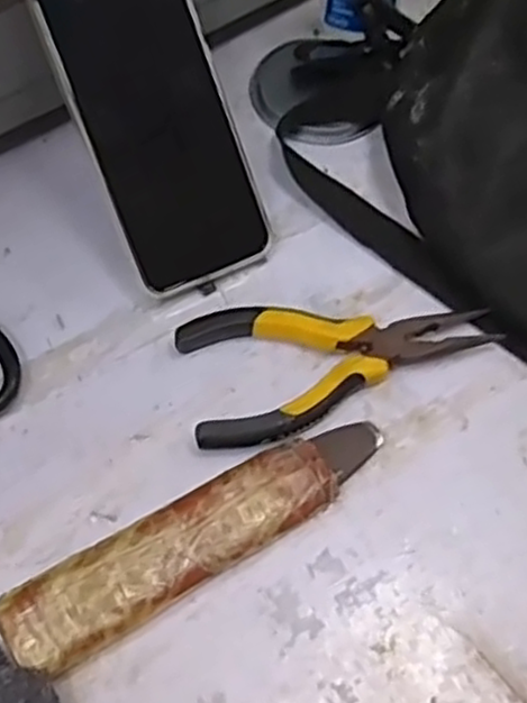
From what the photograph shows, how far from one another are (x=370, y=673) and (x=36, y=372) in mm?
212

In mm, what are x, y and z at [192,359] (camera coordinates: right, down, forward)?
(-37, 5, 410)

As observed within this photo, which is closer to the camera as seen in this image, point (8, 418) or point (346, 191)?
point (8, 418)

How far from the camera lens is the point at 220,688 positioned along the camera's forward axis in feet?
1.09

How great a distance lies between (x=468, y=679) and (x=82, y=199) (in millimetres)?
312

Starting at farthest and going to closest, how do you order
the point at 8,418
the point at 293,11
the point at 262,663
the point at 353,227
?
1. the point at 293,11
2. the point at 353,227
3. the point at 8,418
4. the point at 262,663

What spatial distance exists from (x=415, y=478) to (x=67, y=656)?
0.18 m

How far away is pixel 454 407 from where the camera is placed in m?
0.41

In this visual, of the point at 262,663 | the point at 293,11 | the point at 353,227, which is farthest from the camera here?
the point at 293,11

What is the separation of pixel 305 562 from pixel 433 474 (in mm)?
77

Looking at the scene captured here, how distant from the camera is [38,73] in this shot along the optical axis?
0.40 metres

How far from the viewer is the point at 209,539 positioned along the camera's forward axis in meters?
0.35

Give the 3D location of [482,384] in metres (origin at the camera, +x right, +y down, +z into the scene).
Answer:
(0.107, 0.018, 0.415)

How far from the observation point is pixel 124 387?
0.40 meters

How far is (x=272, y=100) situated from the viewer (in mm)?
494

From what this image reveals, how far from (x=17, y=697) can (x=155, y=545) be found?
0.277 feet

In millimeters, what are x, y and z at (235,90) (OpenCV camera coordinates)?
(-19, -153, 496)

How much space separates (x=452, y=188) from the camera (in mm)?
423

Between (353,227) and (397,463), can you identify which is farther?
(353,227)

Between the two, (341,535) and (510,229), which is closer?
(341,535)

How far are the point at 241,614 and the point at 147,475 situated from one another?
0.08m

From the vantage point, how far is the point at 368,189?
473 mm

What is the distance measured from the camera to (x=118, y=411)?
1.284ft
